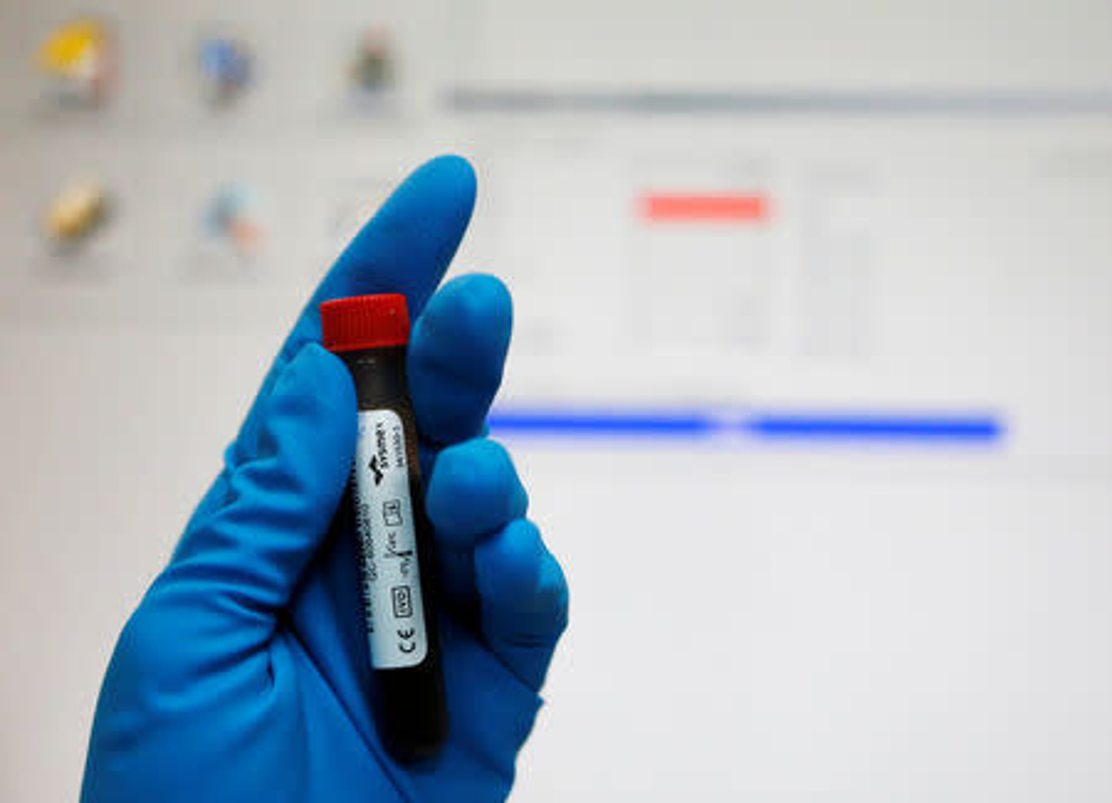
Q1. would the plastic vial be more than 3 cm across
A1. no

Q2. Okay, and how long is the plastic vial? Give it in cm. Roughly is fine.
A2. 8 cm.

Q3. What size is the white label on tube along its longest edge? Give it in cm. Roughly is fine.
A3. Approximately 4 cm.

